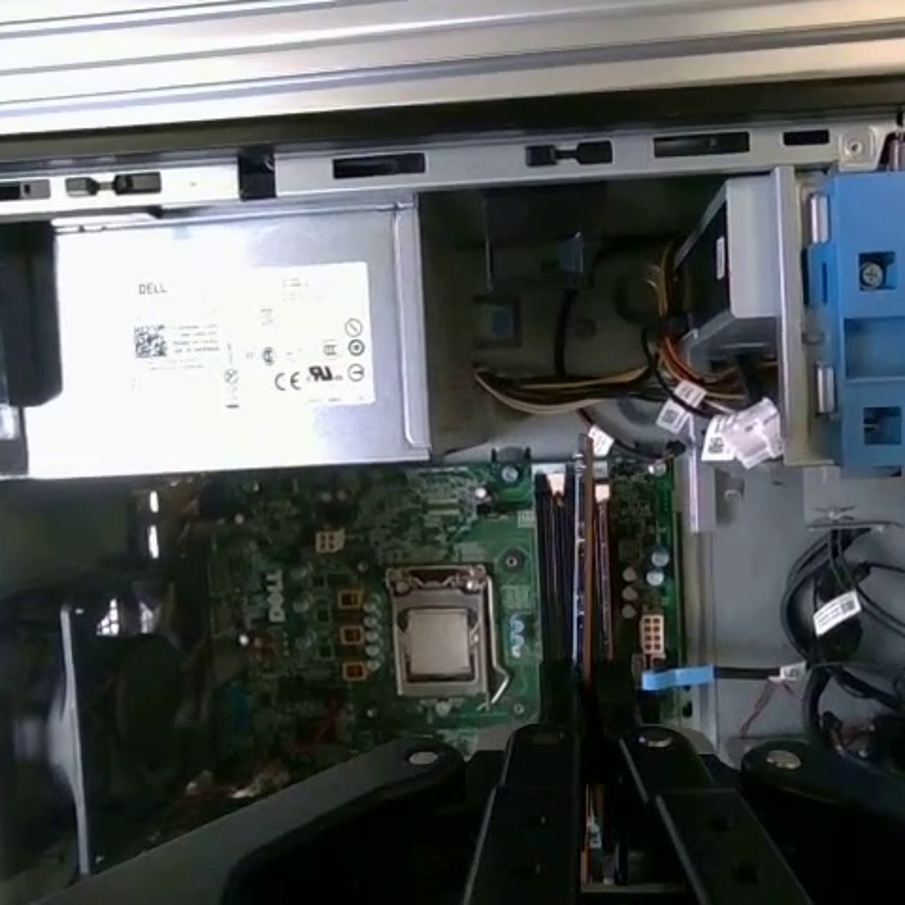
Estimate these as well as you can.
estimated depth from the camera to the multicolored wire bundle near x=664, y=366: 34cm
